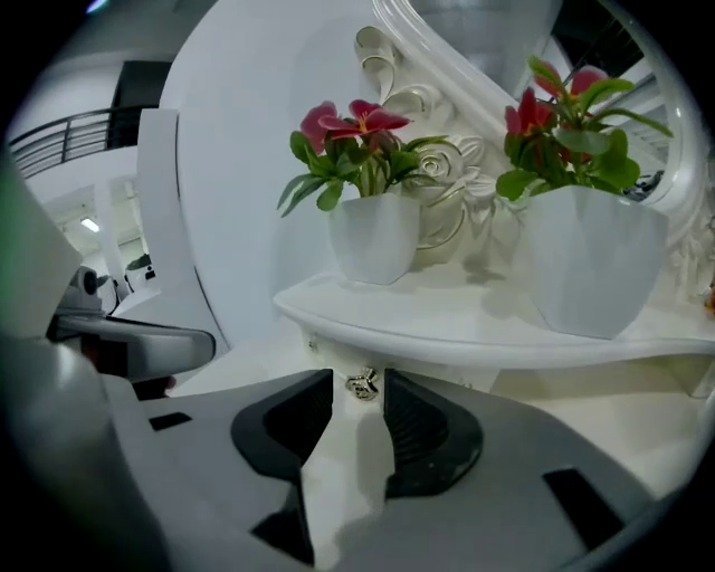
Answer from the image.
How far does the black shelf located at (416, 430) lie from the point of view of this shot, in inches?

No black shelf in view, so I can't say.

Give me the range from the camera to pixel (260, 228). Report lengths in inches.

13.1 inches.

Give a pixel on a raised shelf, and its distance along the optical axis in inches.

(470, 324), 3.1 inches

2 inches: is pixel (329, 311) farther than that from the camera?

Yes.

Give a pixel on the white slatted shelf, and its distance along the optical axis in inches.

I can't answer that: there isn't a white slatted shelf in the photo.

